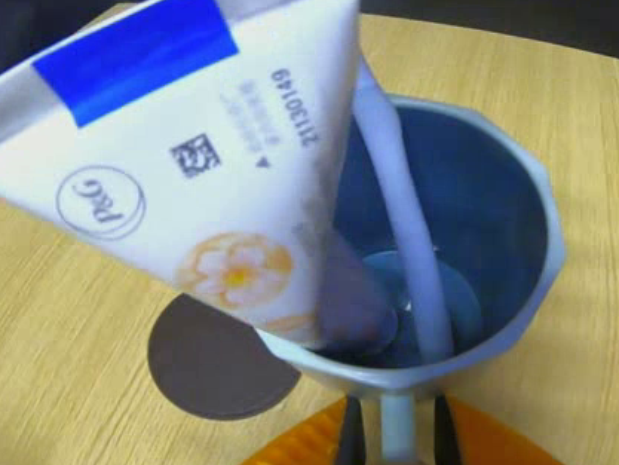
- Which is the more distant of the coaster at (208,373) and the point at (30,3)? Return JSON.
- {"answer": "point at (30,3)"}
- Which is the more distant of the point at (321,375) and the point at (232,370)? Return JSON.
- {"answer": "point at (232,370)"}
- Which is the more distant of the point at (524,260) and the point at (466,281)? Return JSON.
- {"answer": "point at (466,281)"}
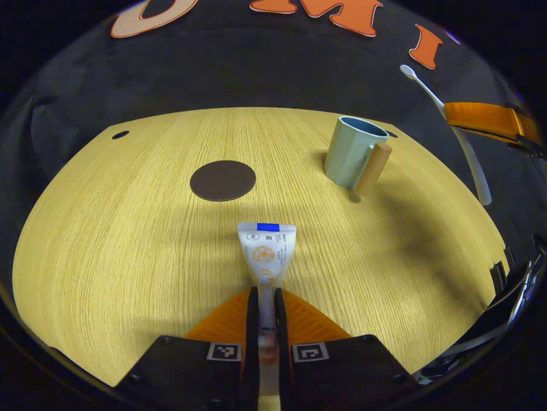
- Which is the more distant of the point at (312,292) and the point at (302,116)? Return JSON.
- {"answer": "point at (302,116)"}
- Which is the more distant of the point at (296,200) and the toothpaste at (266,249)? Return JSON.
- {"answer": "point at (296,200)"}
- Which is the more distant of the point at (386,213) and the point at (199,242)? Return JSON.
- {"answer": "point at (386,213)"}
